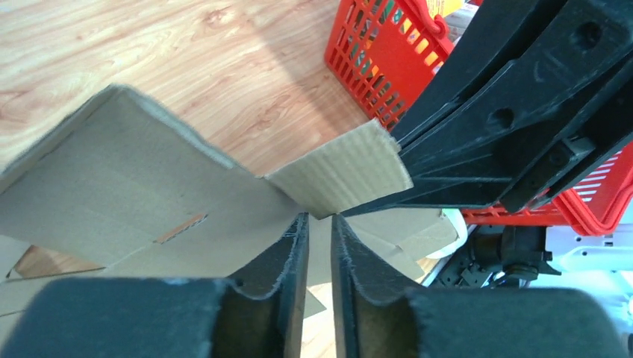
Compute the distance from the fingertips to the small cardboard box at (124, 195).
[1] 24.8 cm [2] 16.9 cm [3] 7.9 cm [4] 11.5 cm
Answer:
[3] 7.9 cm
